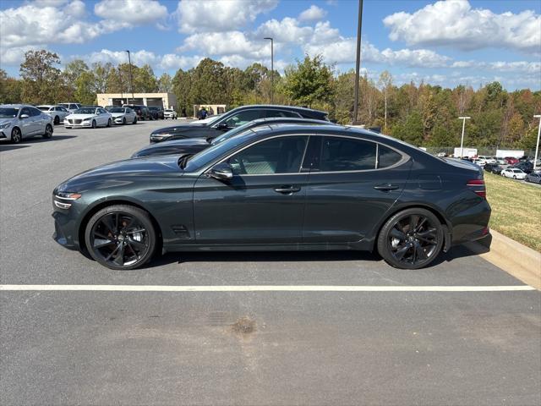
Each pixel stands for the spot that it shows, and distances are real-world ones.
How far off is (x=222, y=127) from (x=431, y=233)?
23.9 feet

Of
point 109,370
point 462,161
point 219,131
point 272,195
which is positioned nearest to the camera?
point 109,370

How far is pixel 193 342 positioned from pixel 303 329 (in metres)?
0.90

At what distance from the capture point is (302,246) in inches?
187

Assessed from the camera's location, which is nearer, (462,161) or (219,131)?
(462,161)

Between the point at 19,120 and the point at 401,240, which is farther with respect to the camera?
the point at 19,120

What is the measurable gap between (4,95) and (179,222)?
251ft

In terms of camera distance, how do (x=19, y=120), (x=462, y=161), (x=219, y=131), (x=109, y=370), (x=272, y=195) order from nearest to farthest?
(x=109, y=370) < (x=272, y=195) < (x=462, y=161) < (x=219, y=131) < (x=19, y=120)

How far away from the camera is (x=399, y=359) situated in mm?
3203

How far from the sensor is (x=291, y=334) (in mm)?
3492

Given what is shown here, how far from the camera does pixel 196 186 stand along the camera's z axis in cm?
457

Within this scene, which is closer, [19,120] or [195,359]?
[195,359]

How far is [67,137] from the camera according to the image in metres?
22.4

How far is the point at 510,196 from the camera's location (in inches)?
345

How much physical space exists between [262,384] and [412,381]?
102 centimetres

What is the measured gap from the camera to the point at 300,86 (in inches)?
1065

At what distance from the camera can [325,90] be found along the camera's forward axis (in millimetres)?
27625

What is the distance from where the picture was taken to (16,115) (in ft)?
62.4

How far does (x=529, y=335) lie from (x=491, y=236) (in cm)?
226

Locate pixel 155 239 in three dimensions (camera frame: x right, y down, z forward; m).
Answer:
(-1.24, 0.39, 4.64)

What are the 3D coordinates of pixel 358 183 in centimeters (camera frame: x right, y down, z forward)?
(96, -22, 471)

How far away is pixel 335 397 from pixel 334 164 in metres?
2.61

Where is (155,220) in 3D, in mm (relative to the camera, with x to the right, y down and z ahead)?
(-1241, 186, 4660)
